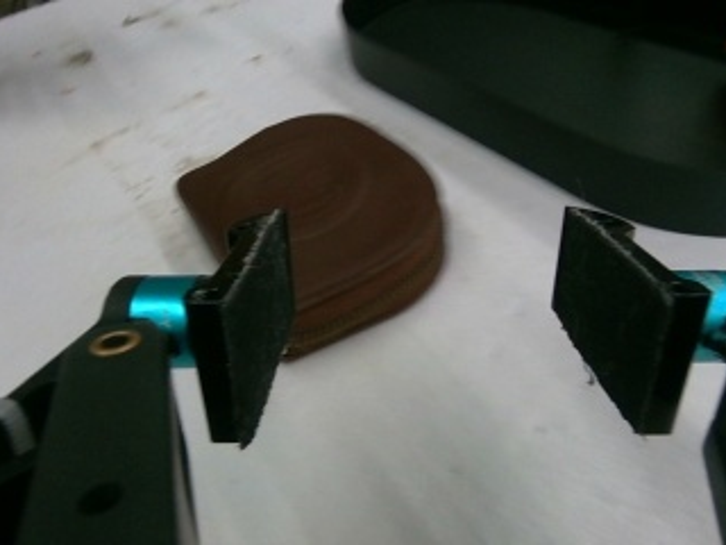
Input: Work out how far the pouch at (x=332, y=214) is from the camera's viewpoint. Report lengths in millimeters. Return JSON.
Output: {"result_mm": 177}
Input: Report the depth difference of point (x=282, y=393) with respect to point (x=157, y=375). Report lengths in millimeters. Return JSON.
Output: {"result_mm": 98}
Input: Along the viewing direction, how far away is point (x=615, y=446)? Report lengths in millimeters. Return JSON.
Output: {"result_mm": 134}
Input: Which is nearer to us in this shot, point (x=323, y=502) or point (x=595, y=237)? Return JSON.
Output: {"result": "point (x=595, y=237)"}
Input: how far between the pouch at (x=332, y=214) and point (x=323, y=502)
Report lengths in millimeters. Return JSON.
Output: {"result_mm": 94}
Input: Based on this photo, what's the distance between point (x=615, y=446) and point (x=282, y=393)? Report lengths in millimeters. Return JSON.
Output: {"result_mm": 102}
